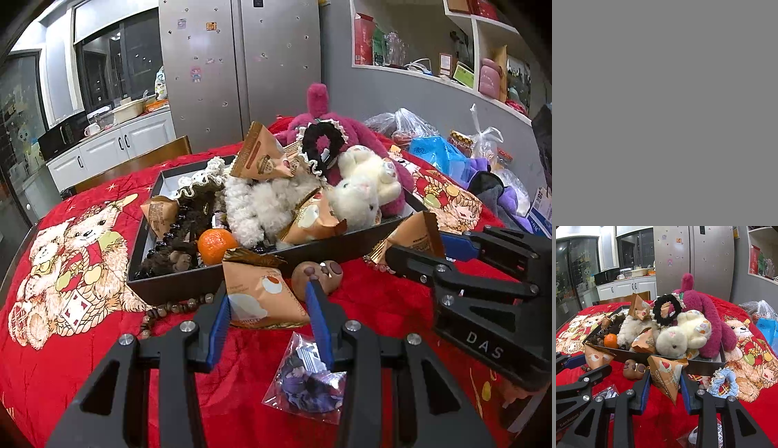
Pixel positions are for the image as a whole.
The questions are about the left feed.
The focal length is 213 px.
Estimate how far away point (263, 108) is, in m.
1.078
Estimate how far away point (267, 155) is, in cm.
18.0
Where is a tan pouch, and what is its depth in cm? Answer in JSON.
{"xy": [261, 296], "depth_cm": 10.2}
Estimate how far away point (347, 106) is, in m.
0.997
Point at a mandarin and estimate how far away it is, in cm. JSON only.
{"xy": [216, 245], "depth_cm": 16.9}
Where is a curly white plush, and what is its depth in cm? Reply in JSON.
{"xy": [259, 203], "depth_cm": 18.5}
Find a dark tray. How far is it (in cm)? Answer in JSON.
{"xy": [213, 279], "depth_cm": 16.2}
